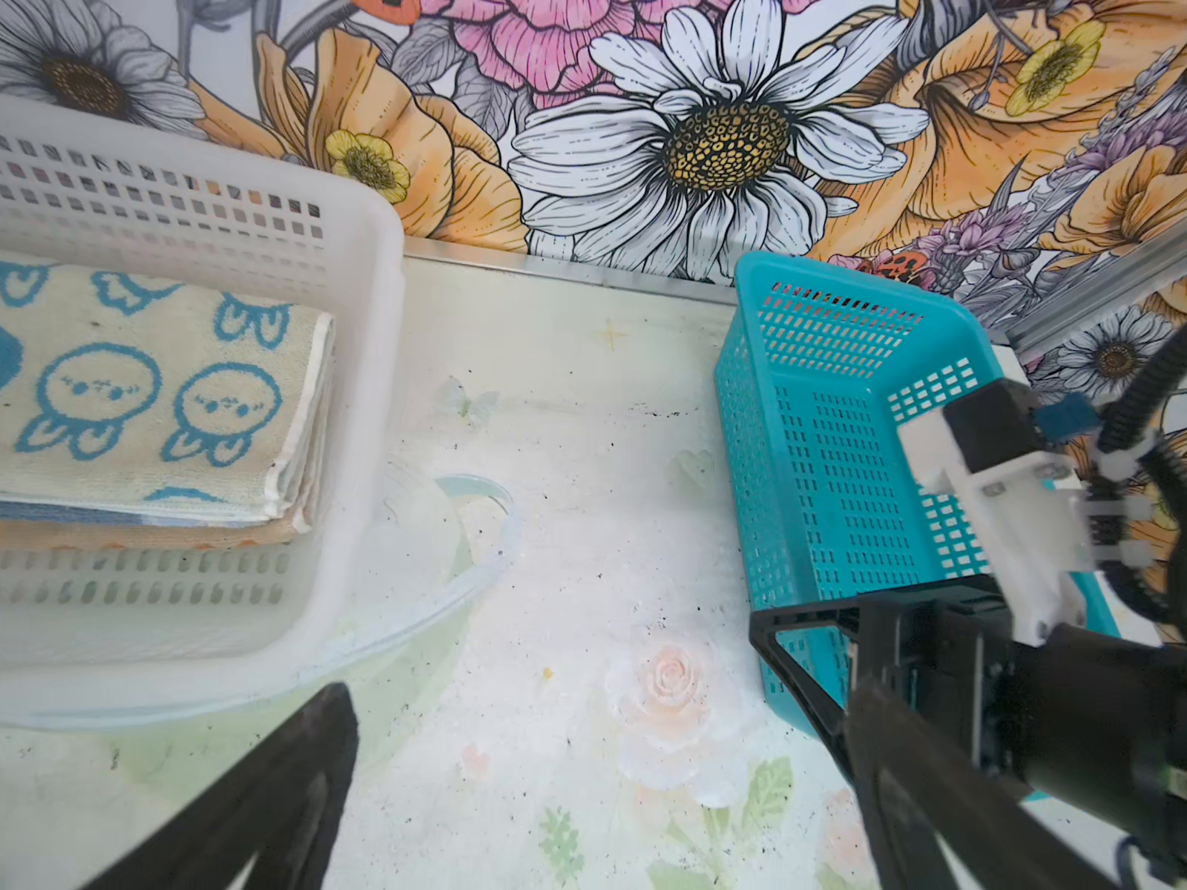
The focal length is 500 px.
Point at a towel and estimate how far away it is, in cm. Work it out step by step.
Location: (105, 391)
Endpoints: (96, 509), (124, 273)
Size in the image = sqrt((124 - 96)**2 + (509 - 273)**2) = 238 px
True size ~ 13.0 cm
Distance from the camera = focal length * true size / size in the image = 500 * 13.0 / 238 = 27.3 cm
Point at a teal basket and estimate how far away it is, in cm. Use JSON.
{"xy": [847, 350], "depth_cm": 48.9}
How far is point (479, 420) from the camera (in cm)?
38.0
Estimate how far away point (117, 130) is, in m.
0.267
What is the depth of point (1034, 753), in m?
0.169
